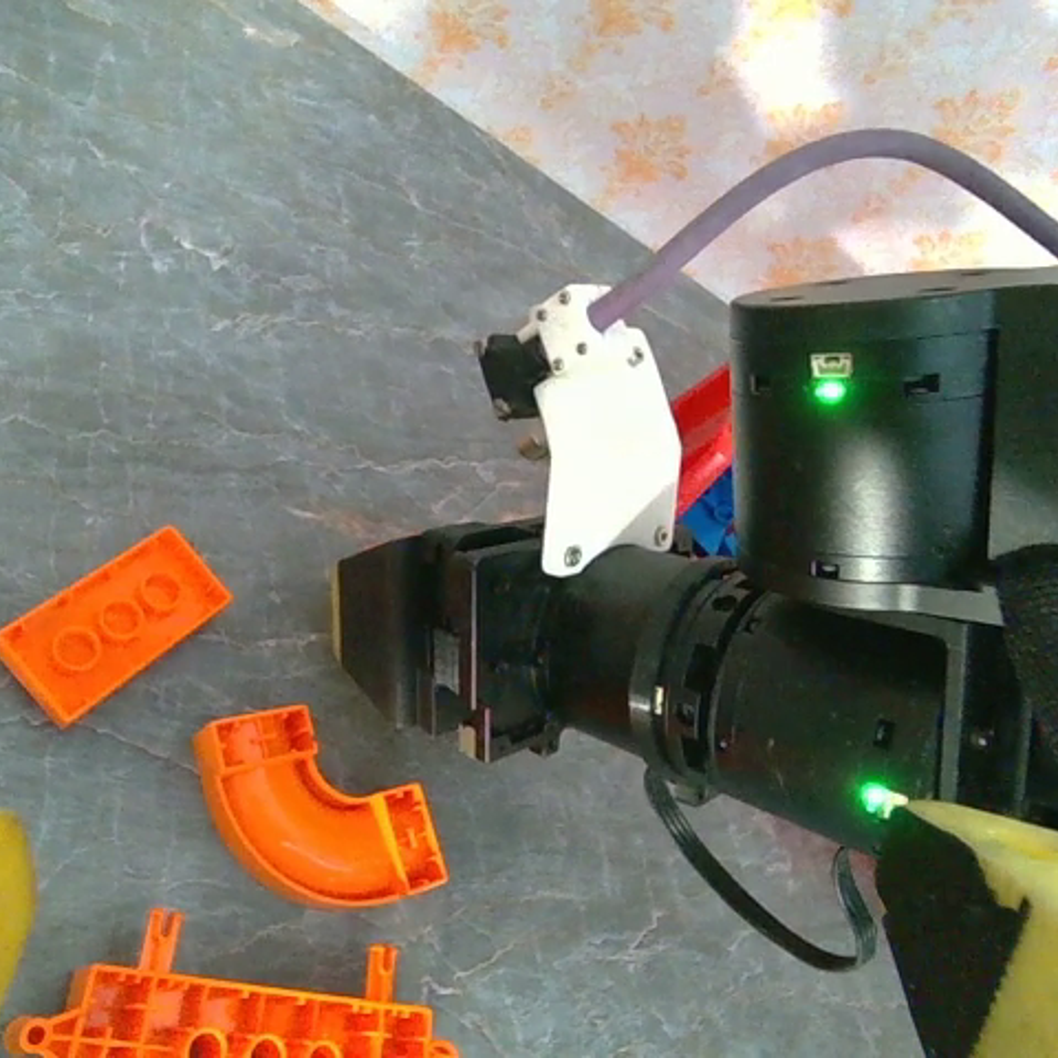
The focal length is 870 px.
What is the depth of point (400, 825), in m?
0.275
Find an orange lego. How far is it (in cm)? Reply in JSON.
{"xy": [76, 649], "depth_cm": 24.8}
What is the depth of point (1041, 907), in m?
0.067
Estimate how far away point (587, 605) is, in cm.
22.7
